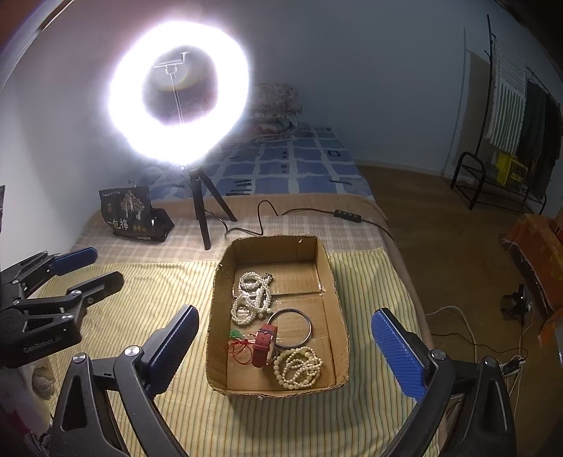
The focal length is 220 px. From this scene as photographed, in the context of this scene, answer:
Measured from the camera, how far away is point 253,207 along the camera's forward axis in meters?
0.579

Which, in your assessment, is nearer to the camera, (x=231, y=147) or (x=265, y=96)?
(x=265, y=96)

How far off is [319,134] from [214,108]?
1.069 meters

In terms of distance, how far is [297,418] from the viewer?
0.719ft

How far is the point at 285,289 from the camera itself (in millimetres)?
372

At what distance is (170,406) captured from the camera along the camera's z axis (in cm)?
22.1

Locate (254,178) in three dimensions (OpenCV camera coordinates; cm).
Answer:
(-10.2, -23.9, 75.4)

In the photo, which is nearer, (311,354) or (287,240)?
(311,354)

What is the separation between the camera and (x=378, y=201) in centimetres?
123.7

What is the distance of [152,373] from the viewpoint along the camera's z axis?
6.1 cm

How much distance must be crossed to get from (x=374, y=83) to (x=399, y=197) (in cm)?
88.1

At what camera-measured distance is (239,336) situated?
30.6cm

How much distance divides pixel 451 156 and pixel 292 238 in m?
2.045

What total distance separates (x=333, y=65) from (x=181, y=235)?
4.929ft

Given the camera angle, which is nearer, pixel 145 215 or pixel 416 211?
pixel 145 215

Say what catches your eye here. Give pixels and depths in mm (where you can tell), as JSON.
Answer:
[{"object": "shallow cardboard box", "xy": [330, 288], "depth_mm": 322}, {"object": "green bead", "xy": [234, 334], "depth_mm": 311}, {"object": "tripod", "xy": [202, 210], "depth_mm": 450}, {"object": "white pearl necklace", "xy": [252, 299]}, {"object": "red watch", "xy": [264, 345], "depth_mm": 245}, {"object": "cream bead bracelet", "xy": [299, 366]}]

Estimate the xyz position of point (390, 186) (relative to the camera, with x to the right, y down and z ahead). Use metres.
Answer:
(0.772, -0.420, 1.389)

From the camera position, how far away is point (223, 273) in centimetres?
35.5
